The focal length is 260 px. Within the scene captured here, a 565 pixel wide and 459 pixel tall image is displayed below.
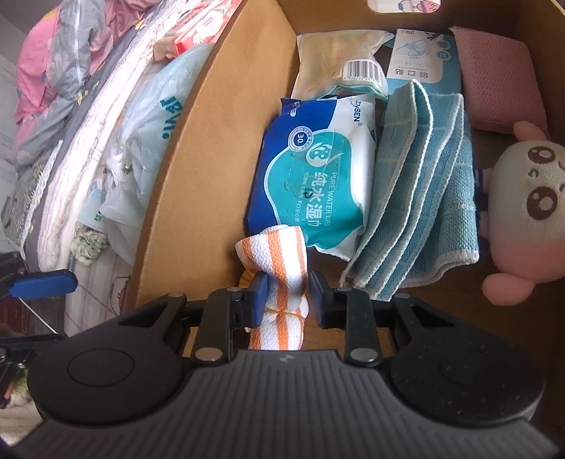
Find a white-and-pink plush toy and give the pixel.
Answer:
(523, 205)

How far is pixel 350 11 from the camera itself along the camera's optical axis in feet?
0.719

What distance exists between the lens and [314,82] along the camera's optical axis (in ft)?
0.783

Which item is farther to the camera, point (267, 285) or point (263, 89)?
point (263, 89)

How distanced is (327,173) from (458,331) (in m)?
0.138

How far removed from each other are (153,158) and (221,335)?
0.155m

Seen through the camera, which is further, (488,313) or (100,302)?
(100,302)

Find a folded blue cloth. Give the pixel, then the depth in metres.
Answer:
(424, 198), 0.138 metres

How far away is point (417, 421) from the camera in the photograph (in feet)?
0.113

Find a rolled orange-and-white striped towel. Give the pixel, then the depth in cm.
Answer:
[283,254], 13.5 cm

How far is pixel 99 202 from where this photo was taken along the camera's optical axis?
0.305 m

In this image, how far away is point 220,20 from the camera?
39.4 centimetres

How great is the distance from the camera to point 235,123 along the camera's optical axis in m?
0.185

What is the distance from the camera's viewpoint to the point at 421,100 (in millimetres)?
140

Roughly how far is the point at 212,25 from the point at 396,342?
1.762ft

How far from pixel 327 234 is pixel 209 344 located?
0.401 feet

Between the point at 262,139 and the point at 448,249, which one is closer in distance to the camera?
the point at 448,249

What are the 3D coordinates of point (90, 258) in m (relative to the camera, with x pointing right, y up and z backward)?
(-0.309, -0.068, -0.329)

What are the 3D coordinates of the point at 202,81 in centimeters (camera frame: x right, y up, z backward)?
(-5.6, 8.9, -15.4)

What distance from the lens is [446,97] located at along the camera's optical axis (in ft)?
0.458
